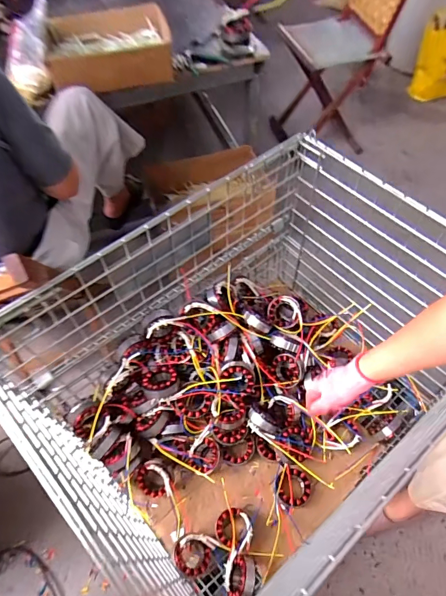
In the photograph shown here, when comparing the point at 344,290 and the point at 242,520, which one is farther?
the point at 344,290

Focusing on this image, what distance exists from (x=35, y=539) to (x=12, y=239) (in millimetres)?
772

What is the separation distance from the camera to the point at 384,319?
0.980 m

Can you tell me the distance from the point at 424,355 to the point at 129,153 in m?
1.003

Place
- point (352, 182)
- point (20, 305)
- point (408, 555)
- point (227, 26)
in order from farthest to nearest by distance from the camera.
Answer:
point (227, 26) > point (408, 555) > point (352, 182) > point (20, 305)

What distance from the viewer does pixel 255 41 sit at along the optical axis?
1.167m

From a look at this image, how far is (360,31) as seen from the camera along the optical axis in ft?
4.792

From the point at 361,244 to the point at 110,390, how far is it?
680 millimetres

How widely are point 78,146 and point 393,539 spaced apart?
1.262 m

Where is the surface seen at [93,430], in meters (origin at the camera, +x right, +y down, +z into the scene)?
(-0.304, 0.315, 0.886)

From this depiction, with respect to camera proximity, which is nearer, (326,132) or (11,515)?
(11,515)

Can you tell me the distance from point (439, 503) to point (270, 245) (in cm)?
73.8

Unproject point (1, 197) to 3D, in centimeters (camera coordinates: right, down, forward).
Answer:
(-38.9, -17.1, 71.4)

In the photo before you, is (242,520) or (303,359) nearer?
(242,520)

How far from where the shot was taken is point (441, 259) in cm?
77.3

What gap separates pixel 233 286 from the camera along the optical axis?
1.043 meters

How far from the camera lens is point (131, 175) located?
1438mm

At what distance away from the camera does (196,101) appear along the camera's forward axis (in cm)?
174.4

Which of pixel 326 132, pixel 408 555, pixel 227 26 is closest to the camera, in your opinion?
pixel 408 555

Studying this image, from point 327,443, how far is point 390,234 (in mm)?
506

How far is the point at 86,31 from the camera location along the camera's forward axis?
3.778 ft

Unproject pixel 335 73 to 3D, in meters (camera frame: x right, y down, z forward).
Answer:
(0.414, -0.804, 1.509)

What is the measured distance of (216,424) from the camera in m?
0.893
